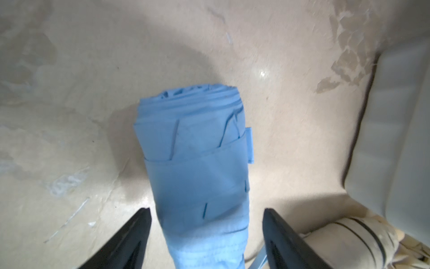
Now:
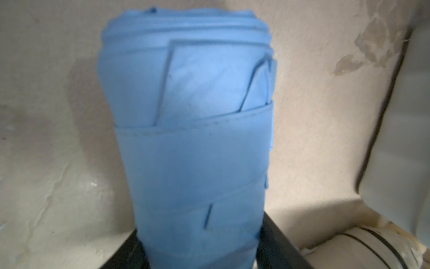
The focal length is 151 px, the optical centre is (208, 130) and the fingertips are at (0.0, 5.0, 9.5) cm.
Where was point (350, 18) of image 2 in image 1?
[326, 51]
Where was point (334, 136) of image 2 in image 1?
[320, 140]
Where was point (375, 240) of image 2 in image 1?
[358, 225]
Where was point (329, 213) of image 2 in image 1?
[320, 205]
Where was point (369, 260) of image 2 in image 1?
[350, 238]
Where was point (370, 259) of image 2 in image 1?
[350, 238]
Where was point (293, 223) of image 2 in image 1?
[289, 211]
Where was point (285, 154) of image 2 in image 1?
[280, 154]
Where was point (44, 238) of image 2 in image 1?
[110, 211]
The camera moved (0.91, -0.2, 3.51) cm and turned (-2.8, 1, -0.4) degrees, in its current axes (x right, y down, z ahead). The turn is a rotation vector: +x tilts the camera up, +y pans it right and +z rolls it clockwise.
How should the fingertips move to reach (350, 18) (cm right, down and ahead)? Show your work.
Same point in image 1: (326, 51)
Lens distortion: small
Without the rotation = (326, 51) rotated by (2.8, -1, 0.4) degrees = (325, 43)
Shift in x = 325 - 350 = -25 px
Pixels from centre = 325 - 208 = 117 px
Depth = (focal length * move right - pixels from centre * move ahead) / shift = (151 * 0.91 - 117 * 3.51) / (-25) = (137.41 - 410.67) / (-25) = -273.26 / (-25) = 10.9 cm
Right of the camera ~ 10.4 cm
Down from the camera ~ -7.6 cm
Offset = (right, down, depth) - fingertips = (10.4, -7.6, 10.9) - (0.0, 5.0, 9.5) = (10.4, -12.6, 1.4) cm
Would the fingertips close on that exact spot? no
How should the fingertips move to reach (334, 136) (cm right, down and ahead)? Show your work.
Same point in image 1: (320, 140)
Lens distortion: small
Without the rotation = (320, 140) rotated by (2.8, -1, 0.4) degrees = (316, 133)
Shift in x = 316 - 334 = -18 px
Pixels from centre = 316 - 208 = 108 px
Depth = (focal length * move right - pixels from centre * move ahead) / shift = (151 * 0.91 - 108 * 3.51) / (-18) = (137.41 - 379.08) / (-18) = -241.67 / (-18) = 13.4 cm
Right of the camera = (x - centre x) * depth / focal length = (334 - 208) * 13.4 / 151 = 11.2 cm
Down from the camera = (y - centre y) * depth / focal length = (136 - 130) * 13.4 / 151 = 0.5 cm
Offset = (right, down, depth) - fingertips = (11.2, 0.5, 13.4) - (0.0, 5.0, 9.5) = (11.2, -4.5, 3.9) cm
Would the fingertips close on that exact spot? no
